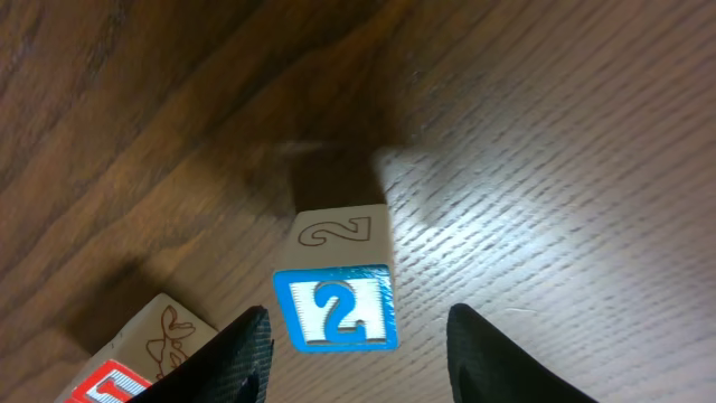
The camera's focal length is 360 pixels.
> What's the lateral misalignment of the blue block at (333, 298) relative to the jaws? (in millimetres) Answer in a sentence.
The lateral offset of the blue block at (333, 298) from the gripper fingertips is 5 millimeters to the left.
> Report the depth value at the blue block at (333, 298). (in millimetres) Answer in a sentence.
From the lens, the blue block at (333, 298) is about 91 millimeters away.
